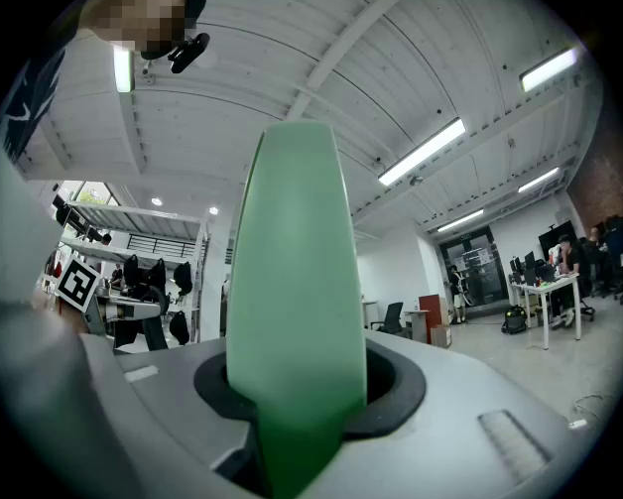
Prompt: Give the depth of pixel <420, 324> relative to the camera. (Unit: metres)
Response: 2.36

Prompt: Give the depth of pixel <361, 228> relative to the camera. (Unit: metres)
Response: 3.39

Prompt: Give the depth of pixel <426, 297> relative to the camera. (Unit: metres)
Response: 2.55

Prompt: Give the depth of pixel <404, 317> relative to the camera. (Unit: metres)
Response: 2.67

